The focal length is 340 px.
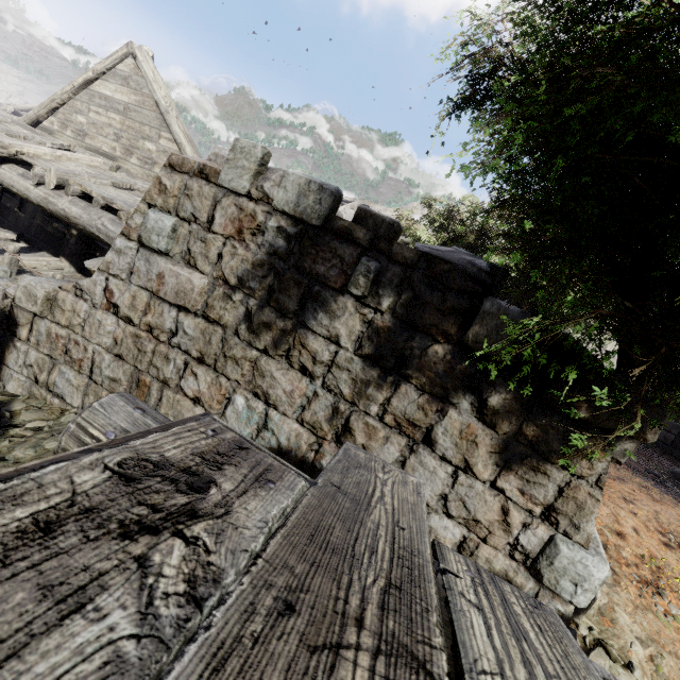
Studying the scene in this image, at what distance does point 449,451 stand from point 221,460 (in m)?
2.15

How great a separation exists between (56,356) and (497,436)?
4.77 meters

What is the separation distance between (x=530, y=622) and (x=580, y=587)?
1975 mm

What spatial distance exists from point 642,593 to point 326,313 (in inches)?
200

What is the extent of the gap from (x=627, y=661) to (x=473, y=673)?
4189 mm

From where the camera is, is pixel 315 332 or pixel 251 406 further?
pixel 251 406

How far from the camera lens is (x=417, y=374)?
9.09ft

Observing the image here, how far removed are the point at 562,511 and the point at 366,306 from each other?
2124mm

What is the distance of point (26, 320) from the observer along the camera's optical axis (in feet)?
13.4

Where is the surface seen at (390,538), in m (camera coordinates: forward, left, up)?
(1.12, -0.17, -0.65)

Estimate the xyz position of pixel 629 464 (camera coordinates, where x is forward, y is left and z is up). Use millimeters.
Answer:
(8305, -7072, -3049)

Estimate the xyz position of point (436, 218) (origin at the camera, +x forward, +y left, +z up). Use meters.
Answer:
(18.00, -5.09, 6.44)

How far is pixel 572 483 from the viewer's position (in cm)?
246

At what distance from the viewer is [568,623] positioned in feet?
8.33

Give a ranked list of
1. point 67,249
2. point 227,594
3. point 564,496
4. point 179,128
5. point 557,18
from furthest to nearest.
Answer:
point 67,249 → point 179,128 → point 557,18 → point 564,496 → point 227,594

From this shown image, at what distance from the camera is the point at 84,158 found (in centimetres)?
877

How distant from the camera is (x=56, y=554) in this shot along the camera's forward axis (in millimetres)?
566

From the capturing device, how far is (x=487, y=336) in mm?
2484

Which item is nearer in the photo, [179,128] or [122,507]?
[122,507]

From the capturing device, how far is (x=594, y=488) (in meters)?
2.41

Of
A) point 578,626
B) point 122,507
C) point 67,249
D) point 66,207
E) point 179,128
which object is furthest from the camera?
point 67,249

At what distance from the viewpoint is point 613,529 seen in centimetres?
473

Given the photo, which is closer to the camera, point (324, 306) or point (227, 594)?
point (227, 594)
